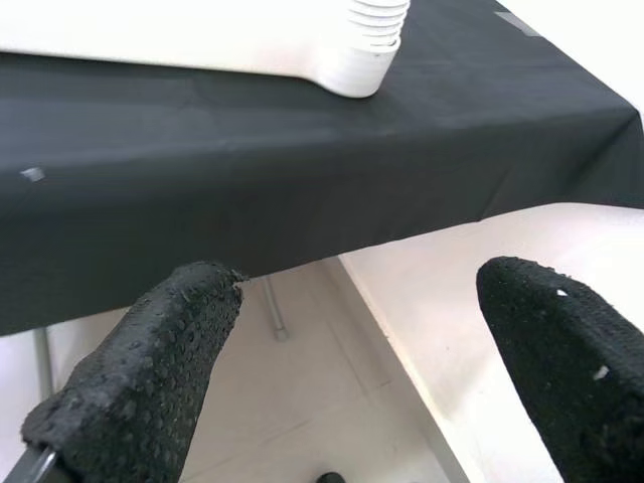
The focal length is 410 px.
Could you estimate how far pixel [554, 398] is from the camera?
Somewhere near 2.9 in.
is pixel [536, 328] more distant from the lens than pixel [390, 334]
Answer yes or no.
No.
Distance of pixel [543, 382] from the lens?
3.0 in.
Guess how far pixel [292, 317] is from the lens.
Looks like 33.8 in.
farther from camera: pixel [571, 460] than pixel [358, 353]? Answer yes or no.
No.
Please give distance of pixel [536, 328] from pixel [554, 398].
0.5 in or so.
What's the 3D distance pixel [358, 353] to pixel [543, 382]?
Roughly 32.1 in in a straight line.
